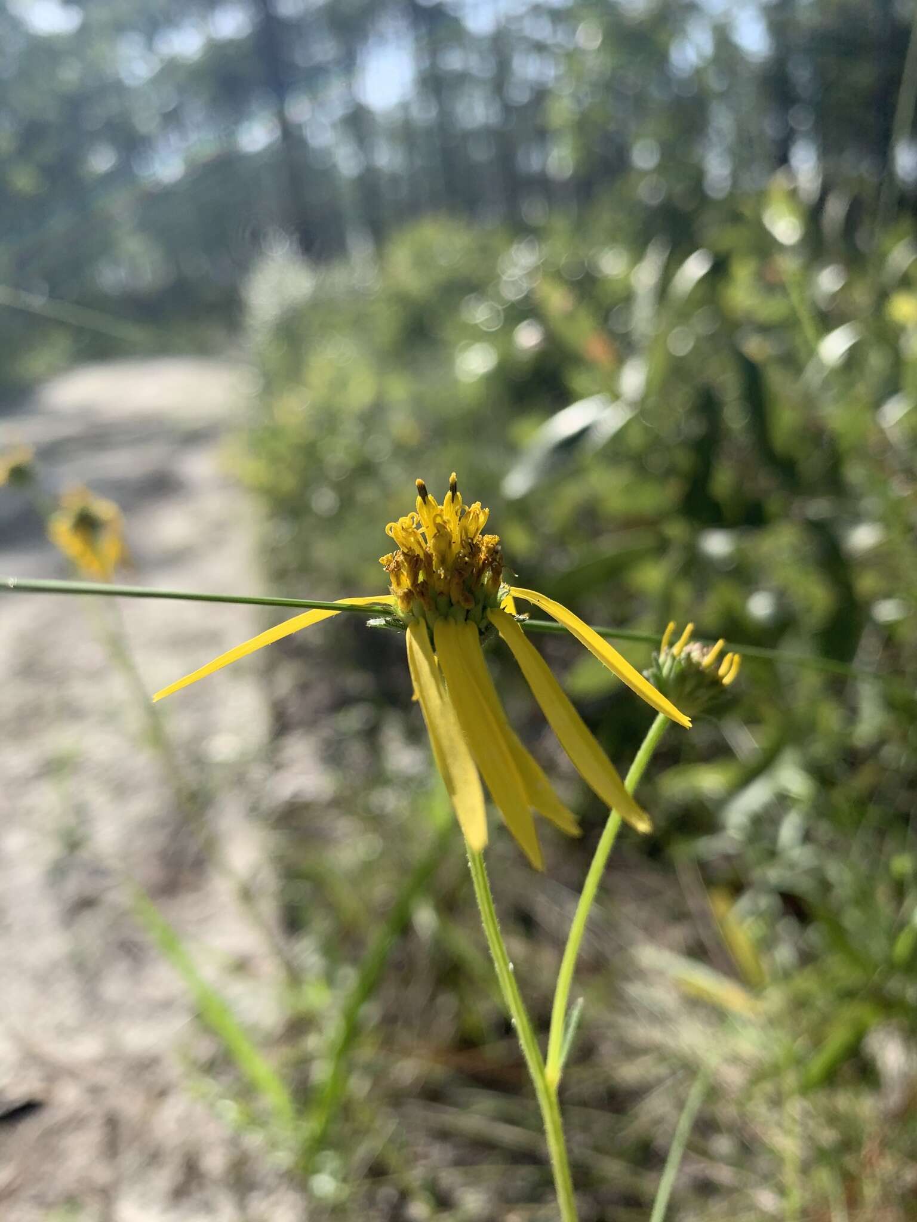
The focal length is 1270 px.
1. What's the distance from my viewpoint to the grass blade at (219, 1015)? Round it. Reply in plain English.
0.25 meters, roughly.
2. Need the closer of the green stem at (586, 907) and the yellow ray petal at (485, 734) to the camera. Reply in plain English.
Pretty sure it's the yellow ray petal.
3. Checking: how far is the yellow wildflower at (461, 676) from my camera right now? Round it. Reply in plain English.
0.12 meters, roughly.
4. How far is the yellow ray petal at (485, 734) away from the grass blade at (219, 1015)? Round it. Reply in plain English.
About 0.16 meters apart.
